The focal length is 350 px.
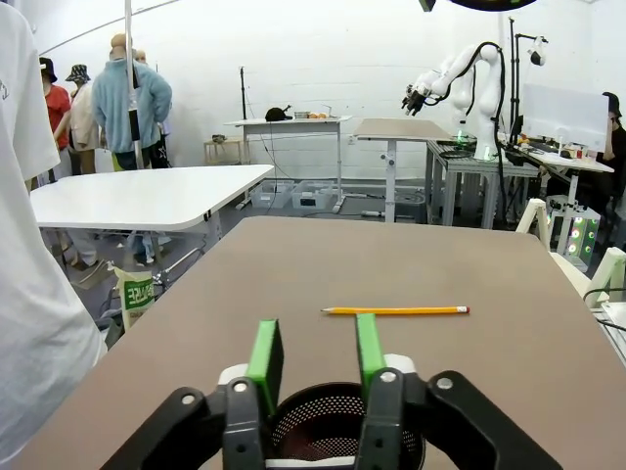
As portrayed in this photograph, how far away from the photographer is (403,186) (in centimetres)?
403.7

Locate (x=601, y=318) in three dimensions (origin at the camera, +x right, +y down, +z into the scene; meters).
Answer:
(0.590, 0.155, 0.548)

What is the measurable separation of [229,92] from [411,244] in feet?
13.627

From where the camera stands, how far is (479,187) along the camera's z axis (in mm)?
2578

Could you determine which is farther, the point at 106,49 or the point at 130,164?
the point at 106,49

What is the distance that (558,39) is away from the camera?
285.8 centimetres

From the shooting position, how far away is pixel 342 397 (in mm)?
195

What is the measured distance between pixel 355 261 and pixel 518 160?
6.133 feet

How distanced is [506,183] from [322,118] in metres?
1.793

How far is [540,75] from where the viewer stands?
310.9 centimetres

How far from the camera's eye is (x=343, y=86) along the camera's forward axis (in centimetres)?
378.3

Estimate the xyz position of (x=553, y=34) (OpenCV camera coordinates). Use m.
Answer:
(2.703, -2.359, 2.858)

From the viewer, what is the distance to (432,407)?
94mm

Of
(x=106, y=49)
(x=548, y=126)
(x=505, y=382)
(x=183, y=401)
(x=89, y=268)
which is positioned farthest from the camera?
(x=106, y=49)

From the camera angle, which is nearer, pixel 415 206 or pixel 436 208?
pixel 415 206

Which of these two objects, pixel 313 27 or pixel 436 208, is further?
pixel 313 27

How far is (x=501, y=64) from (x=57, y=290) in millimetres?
2289

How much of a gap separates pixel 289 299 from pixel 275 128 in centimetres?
320.8

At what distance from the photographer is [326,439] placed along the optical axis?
205mm

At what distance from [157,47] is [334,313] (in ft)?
16.313

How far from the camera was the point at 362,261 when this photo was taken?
54.1cm

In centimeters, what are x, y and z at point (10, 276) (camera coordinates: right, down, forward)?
(-35.7, 3.9, 30.6)

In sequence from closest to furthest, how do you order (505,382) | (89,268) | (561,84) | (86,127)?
(505,382) → (89,268) → (86,127) → (561,84)
